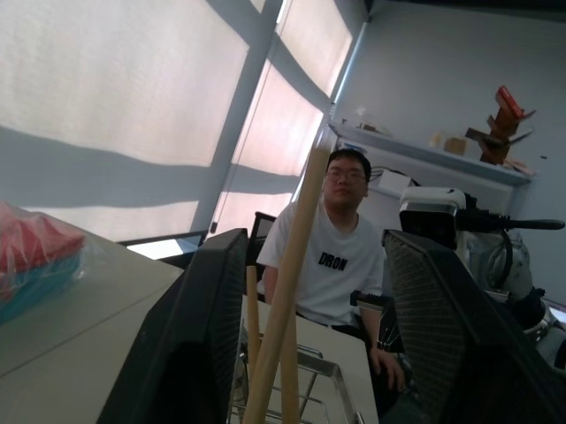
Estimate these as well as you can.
The difference in camera distance, the surface at column 356, row 169 minus the surface at column 203, row 285, is 1224 mm.
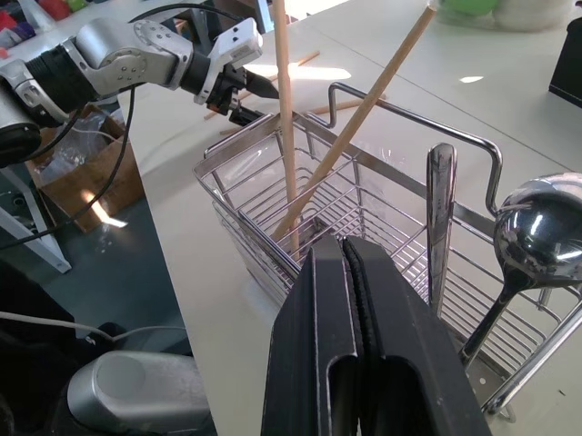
The difference in camera distance, the surface at column 255, row 322 minus the surface at column 375, row 296, is 242 mm.
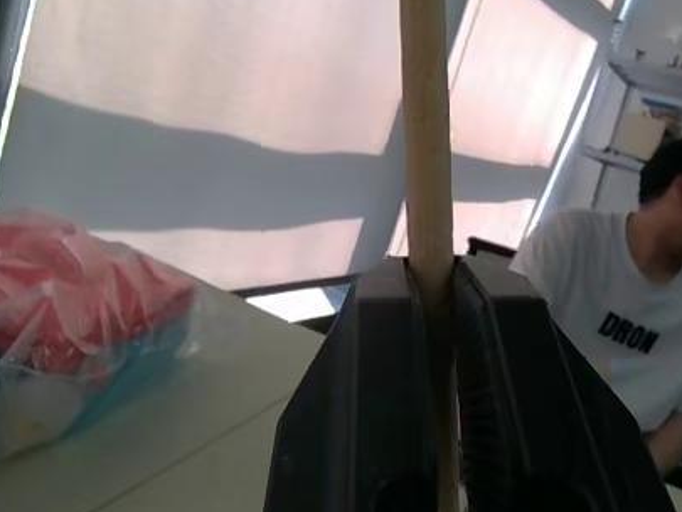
The difference in camera distance, the surface at column 152, row 44 minus the surface at column 413, row 223, is 987 mm.
